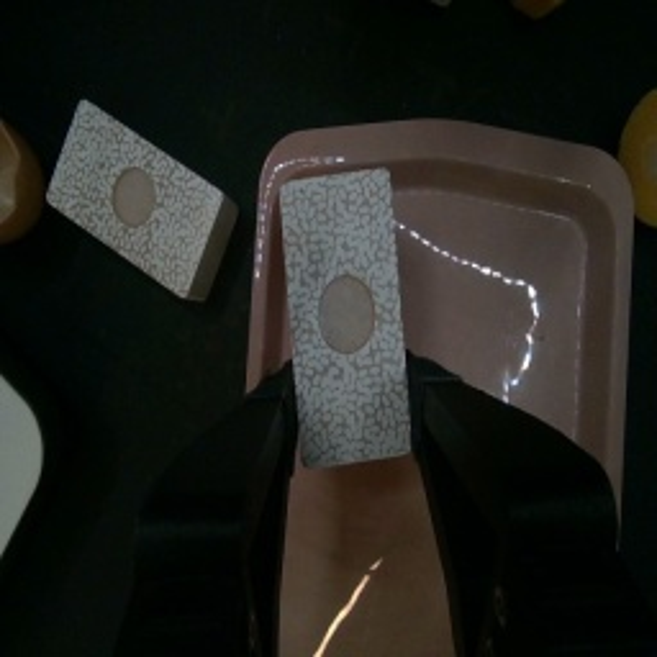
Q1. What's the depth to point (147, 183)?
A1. 16.1 cm

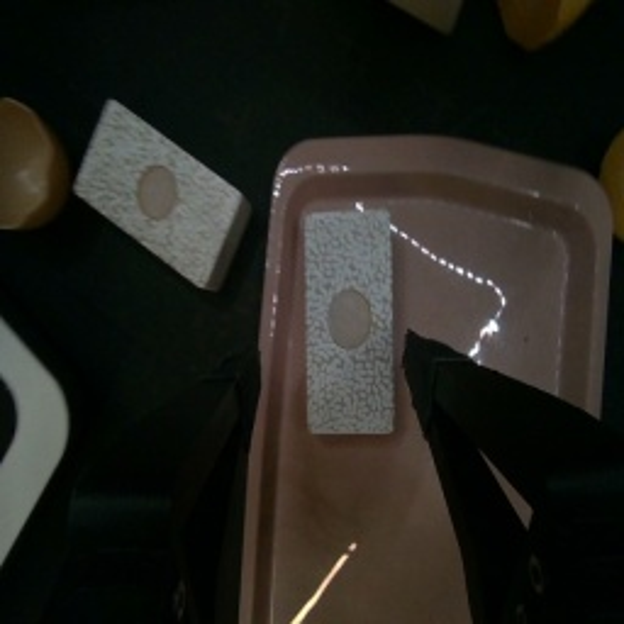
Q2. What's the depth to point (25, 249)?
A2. 19.3 cm

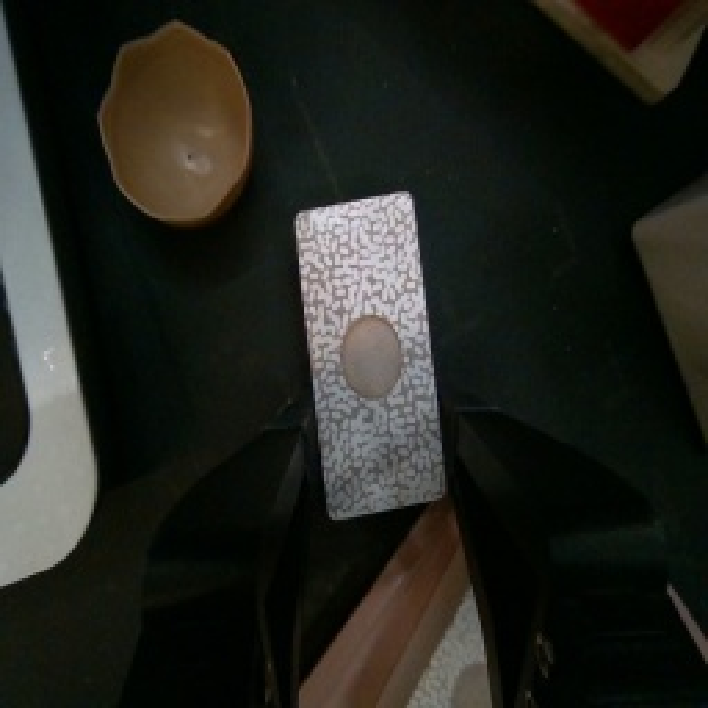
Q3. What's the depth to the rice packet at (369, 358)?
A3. 12.3 cm

